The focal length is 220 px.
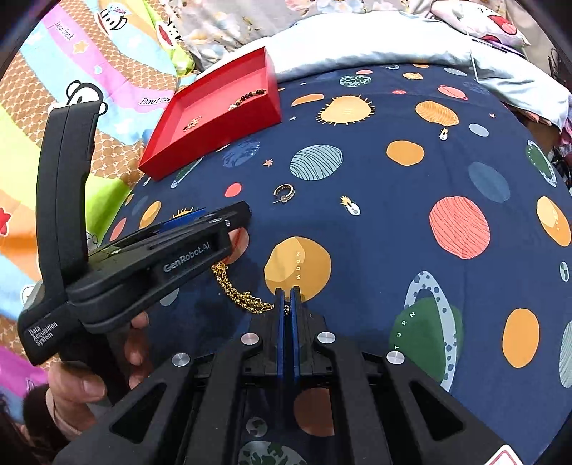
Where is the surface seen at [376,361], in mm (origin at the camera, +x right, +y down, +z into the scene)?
(33, 45, 69)

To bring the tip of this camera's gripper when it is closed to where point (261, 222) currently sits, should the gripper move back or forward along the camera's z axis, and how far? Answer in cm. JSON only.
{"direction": "forward", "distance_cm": 4.8}

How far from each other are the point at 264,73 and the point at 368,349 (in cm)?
46.5

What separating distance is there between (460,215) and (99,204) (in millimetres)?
531

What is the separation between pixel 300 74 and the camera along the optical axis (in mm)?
338

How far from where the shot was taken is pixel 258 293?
0.14 m

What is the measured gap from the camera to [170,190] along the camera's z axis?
0.910 ft

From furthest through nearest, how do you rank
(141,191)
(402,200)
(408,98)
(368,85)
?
1. (141,191)
2. (368,85)
3. (408,98)
4. (402,200)

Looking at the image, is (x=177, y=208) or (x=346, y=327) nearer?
(x=346, y=327)

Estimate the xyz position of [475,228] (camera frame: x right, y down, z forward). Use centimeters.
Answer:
(12.3, -0.8, 10.6)

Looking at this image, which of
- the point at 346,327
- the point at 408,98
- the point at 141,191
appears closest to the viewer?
the point at 346,327

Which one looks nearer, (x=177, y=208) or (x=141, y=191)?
(x=177, y=208)

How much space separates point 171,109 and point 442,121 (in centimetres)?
49.9

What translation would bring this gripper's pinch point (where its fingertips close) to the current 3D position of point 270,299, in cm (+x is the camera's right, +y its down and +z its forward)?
(-1.2, 0.1, 1.0)

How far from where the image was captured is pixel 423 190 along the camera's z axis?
0.445 feet

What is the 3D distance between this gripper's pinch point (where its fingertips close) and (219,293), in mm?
58

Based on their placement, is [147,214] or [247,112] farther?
[147,214]

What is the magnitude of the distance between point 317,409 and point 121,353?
11.7 cm

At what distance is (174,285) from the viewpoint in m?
0.08

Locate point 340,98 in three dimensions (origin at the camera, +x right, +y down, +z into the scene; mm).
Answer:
(71, -189, 244)

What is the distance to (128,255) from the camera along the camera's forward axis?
7.7 cm

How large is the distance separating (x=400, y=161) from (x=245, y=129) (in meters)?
0.20

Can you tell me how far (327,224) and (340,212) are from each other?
1.3 centimetres

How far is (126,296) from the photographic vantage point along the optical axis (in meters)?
0.07

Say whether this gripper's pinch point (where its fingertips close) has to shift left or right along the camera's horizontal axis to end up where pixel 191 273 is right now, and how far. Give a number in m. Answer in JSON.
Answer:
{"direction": "left", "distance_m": 0.044}

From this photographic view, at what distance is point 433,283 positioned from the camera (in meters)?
0.10

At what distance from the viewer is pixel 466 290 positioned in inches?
3.66
